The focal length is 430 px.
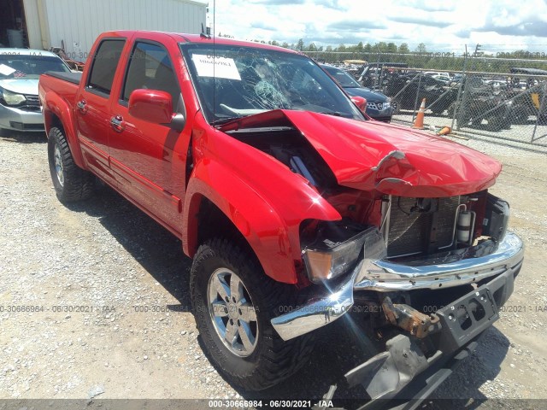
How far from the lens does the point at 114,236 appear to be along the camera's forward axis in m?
4.48

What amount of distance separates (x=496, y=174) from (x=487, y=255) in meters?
0.47

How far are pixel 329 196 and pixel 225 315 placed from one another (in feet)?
3.17

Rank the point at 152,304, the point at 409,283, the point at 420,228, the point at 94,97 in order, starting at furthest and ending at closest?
the point at 94,97
the point at 152,304
the point at 420,228
the point at 409,283

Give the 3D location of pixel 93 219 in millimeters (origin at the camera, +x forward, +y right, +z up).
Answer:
(4887, -2062, -162)

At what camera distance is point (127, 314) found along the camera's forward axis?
10.4 feet

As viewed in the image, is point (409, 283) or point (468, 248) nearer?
point (409, 283)

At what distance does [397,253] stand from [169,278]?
2.07m

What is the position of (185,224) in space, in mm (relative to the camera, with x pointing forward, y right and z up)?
(2799, -575, -126)

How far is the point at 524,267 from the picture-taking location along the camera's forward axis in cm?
414

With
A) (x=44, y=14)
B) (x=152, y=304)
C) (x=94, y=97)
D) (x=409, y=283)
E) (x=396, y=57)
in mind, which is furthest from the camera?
(x=396, y=57)

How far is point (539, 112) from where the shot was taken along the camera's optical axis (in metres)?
10.2

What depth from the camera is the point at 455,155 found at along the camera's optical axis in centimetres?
236

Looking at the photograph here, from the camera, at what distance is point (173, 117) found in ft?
9.45

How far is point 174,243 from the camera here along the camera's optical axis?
4383 mm

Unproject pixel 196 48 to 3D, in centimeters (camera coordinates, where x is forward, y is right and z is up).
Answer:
(321, -58, 118)

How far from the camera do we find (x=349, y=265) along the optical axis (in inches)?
81.2

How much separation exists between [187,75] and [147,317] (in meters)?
1.78

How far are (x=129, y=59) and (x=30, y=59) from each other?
717 cm

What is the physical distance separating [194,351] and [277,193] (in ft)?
4.64

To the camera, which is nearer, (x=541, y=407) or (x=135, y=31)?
(x=541, y=407)

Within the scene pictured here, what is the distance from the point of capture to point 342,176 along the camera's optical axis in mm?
2053
